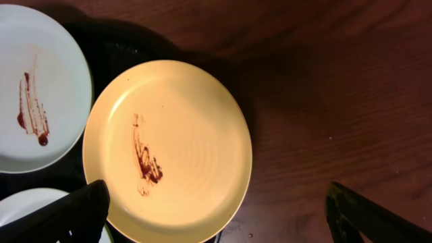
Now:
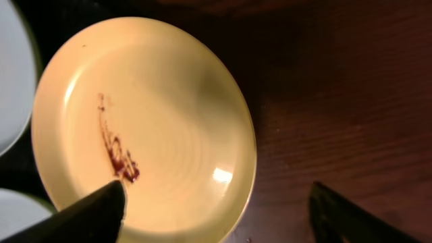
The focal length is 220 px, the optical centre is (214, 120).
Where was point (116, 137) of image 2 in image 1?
[145, 147]
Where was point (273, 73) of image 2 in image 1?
[265, 98]
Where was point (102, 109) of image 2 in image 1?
[136, 125]
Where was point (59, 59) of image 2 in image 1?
[109, 88]
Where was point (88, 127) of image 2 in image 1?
[124, 139]
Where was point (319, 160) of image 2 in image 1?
[304, 164]
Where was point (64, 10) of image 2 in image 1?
[113, 55]
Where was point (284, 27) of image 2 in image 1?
[272, 65]
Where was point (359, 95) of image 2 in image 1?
[330, 113]
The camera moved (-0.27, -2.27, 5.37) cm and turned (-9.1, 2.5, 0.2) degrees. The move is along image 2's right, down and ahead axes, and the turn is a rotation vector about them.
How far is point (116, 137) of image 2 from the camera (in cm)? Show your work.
Match in image 1: (145, 147)
Lens distortion: small
Corrected for the turn = (145, 147) rotated by (9.1, -2.5, -0.2) degrees = (135, 112)
Disparity in y = 112 − 137 = -25 px
Pixels from centre = 112 − 120 = -8 px
Depth = (focal length × move down − pixels from centre × move ahead) ÷ disparity = (220 × (-2.27) − (-8) × 5.37) ÷ (-25) = (-499.4 − (-42.96)) ÷ (-25) = -456.44 ÷ (-25) = 18.3 cm
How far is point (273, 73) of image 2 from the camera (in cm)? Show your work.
Match in image 1: (265, 98)
Lens distortion: small
Corrected for the turn = (265, 98) rotated by (9.1, -2.5, -0.2) degrees = (256, 62)
Disparity in x = 256 − 273 = -17 px
Pixels from centre = 256 − 214 = 42 px
Depth = (focal length × move right − pixels from centre × move ahead) ÷ disparity = (220 × (-0.27) − 42 × 5.37) ÷ (-17) = (-59.4 − 225.54) ÷ (-17) = -284.94 ÷ (-17) = 16.8 cm
